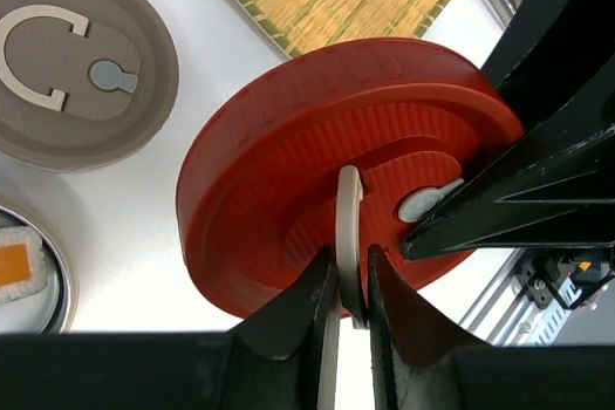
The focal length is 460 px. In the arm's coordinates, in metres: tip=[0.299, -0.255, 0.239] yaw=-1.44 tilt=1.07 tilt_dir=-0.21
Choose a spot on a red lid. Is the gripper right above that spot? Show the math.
Red lid: at (403, 110)
Where the gripper would land: (194, 248)
Error right in the picture ≈ -0.006 m, after correcting for the viewing angle (in raw pixels, the point is right of the landing spot)
Error up in the picture ≈ 0.038 m
Picture right, in the arm's axes = (cos(yaw), sin(yaw)) = (cos(-1.44), sin(-1.44)) = (0.130, -0.991)
Picture up, in the arm's axes = (-sin(yaw), cos(yaw)) = (0.991, 0.130)
Move = error right × picture right + error up × picture up = -0.006 × (0.130, -0.991) + 0.038 × (0.991, 0.130) = (0.037, 0.011) m
Target = tip + move = (0.299, -0.255) + (0.037, 0.011) = (0.336, -0.244) m
Distance to move = √(0.037² + 0.011²) = 0.039 m
Lined up (within 0.02 m)? 0.039 ≥ 0.02, so no
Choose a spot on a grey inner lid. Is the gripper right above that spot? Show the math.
Grey inner lid: at (73, 61)
Where the gripper would land: (194, 248)
Error right in the picture ≈ -0.084 m
Error up in the picture ≈ 0.102 m
Picture right, in the arm's axes = (cos(yaw), sin(yaw)) = (cos(-1.44), sin(-1.44)) = (0.130, -0.991)
Picture up, in the arm's axes = (-sin(yaw), cos(yaw)) = (0.991, 0.130)
Move = error right × picture right + error up × picture up = -0.084 × (0.130, -0.991) + 0.102 × (0.991, 0.130) = (0.090, 0.097) m
Target = tip + move = (0.299, -0.255) + (0.090, 0.097) = (0.389, -0.158) m
Distance to move = √(0.090² + 0.097²) = 0.132 m
Lined up (within 0.02 m)? 0.132 ≥ 0.02, so no
